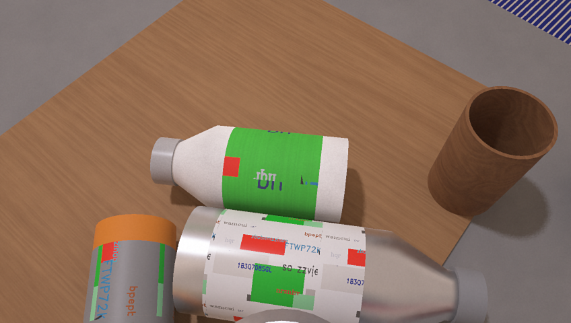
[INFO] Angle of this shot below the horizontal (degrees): 60
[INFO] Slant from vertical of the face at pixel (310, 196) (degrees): 37
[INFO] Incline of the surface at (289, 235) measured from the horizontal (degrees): 23
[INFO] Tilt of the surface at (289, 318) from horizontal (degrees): 43
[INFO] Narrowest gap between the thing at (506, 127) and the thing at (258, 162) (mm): 58
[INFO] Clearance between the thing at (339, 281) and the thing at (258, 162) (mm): 5
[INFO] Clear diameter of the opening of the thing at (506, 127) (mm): 43
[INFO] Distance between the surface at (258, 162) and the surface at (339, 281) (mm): 80
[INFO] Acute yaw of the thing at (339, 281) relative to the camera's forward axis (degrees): 79
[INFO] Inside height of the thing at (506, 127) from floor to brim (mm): 67
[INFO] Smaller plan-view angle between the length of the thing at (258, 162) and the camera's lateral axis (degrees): 8
